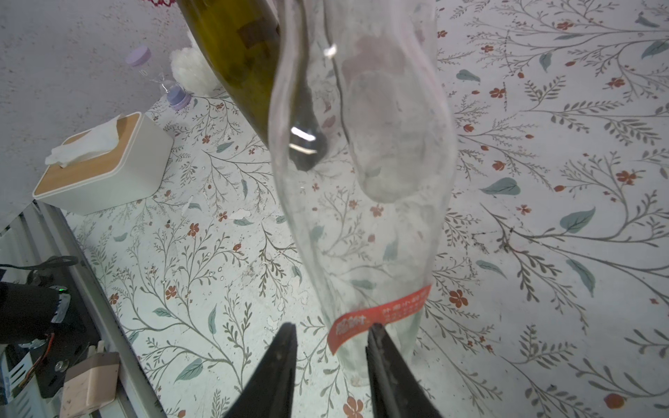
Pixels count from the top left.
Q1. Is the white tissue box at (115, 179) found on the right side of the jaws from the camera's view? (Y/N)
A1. N

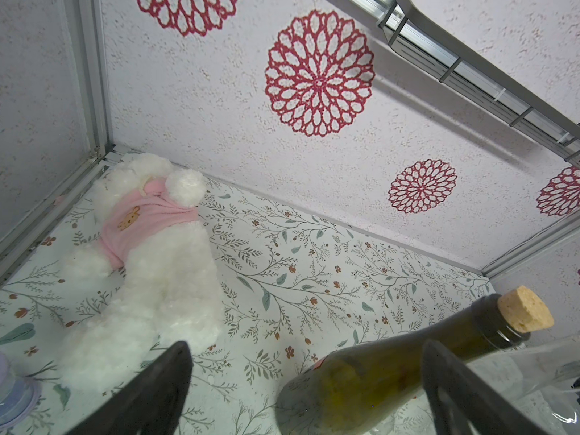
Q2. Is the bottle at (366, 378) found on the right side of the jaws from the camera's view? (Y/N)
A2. Y

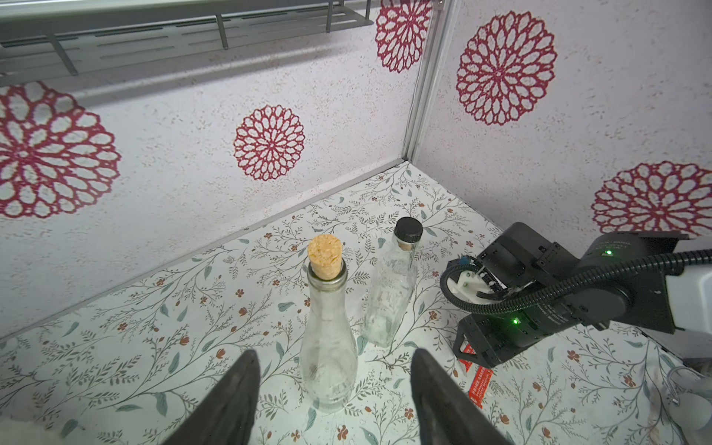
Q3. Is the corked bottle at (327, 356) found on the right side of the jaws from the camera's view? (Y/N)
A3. N

